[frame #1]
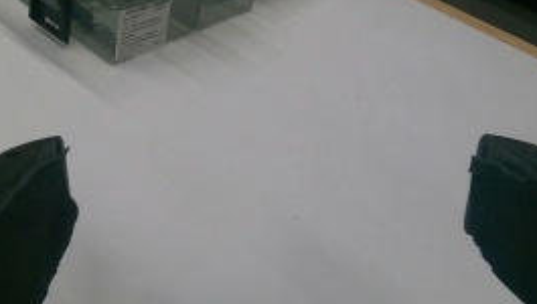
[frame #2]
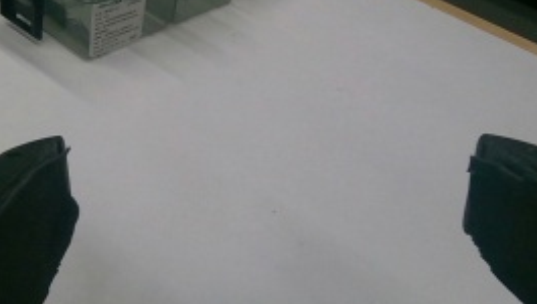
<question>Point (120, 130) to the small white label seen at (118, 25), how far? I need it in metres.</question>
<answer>Around 0.06 m</answer>
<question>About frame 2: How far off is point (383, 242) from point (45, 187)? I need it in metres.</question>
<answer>Around 0.14 m</answer>
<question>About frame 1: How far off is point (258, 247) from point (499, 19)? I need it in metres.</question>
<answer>Around 1.68 m</answer>
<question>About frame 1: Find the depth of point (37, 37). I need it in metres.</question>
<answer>Around 0.21 m</answer>
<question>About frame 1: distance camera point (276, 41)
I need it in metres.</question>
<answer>Around 0.28 m</answer>
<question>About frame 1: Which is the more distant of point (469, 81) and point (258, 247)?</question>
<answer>Point (469, 81)</answer>
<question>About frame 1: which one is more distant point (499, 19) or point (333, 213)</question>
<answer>Point (499, 19)</answer>
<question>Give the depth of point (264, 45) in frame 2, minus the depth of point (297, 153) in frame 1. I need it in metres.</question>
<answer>0.06 m</answer>
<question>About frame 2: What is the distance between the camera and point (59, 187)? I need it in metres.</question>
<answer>Around 0.08 m</answer>
